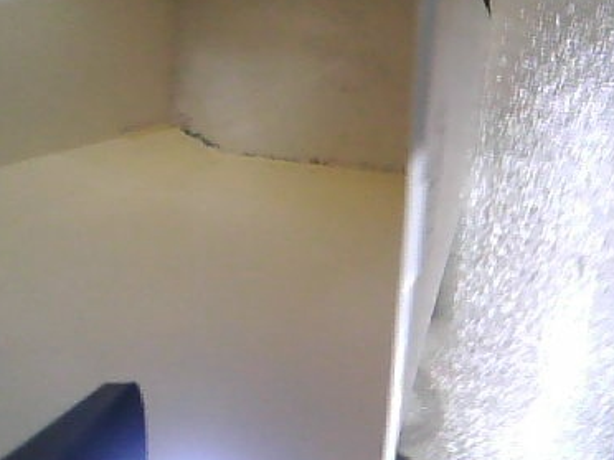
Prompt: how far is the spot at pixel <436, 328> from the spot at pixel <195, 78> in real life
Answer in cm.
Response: 29.6

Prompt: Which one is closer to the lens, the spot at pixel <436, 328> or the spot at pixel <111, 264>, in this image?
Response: spot at pixel <111, 264>

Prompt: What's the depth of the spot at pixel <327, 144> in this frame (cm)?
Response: 67.8

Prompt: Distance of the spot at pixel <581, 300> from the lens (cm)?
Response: 65.5

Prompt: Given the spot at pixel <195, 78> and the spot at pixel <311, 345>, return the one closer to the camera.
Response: spot at pixel <311, 345>

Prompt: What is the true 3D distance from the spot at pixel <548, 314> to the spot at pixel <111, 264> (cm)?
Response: 39.1

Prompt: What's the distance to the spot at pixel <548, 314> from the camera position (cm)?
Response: 66.5

